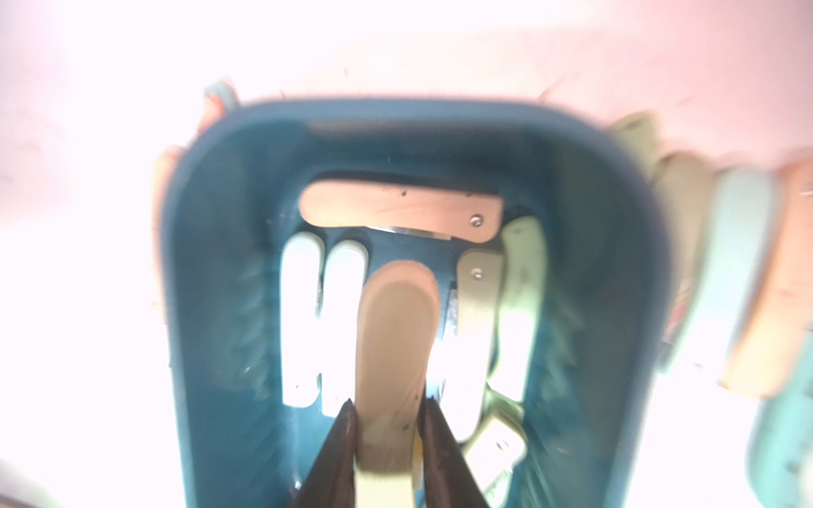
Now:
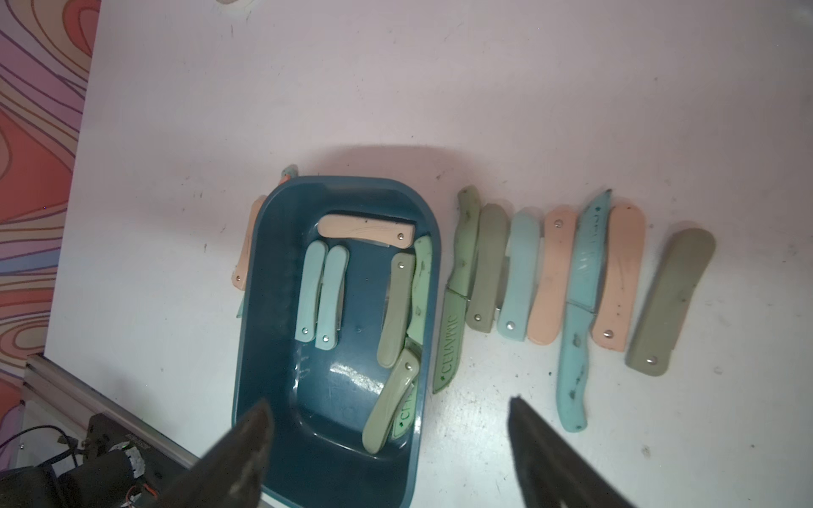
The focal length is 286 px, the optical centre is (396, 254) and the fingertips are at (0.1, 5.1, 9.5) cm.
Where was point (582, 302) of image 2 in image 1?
out of view
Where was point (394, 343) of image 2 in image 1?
[469, 406]
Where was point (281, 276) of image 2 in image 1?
[241, 311]
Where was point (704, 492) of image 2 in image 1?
out of view
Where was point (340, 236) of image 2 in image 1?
[349, 224]
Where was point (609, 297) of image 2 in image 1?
out of view
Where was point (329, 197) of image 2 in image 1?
[316, 145]
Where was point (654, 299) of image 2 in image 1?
out of view
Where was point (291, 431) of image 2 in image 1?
out of view
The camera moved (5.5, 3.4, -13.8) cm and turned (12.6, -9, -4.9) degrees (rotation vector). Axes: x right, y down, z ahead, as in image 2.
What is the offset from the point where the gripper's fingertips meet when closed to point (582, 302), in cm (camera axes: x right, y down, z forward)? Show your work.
In image 1: out of view, so can't triangulate
Estimated depth ≈ 21.7 cm
Right of the camera ≈ 14.2 cm
Down from the camera ≈ 3.5 cm
From the fingertips = (right, down, depth) - fingertips = (14.2, 3.5, 21.7) - (0.1, 5.1, 9.5) = (14.1, -1.6, 12.2) cm
Between the fingers? no
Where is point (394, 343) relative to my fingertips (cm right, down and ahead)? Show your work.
In image 1: (469, 406)
Lens distortion: small
With the camera's turn undone = (469, 406) rotated by (-12.6, 9, 4.9) degrees = (517, 521)
Disparity in y = 521 - 343 = 178 px
Pixels from centre = 521 - 254 = 267 px
Depth = (focal length * move down - pixels from centre * move ahead) / disparity = (286 * 3.4 - 267 * (-13.8)) / 178 = (972.4 - (-3684.6)) / 178 = 4657 / 178 = 26.2 cm
Right of the camera ≈ -0.2 cm
Down from the camera ≈ 7.6 cm
From the fingertips = (right, down, depth) - fingertips = (-0.2, 7.6, 26.2) - (0.1, 5.1, 9.5) = (-0.3, 2.5, 16.7) cm
Between the fingers? no
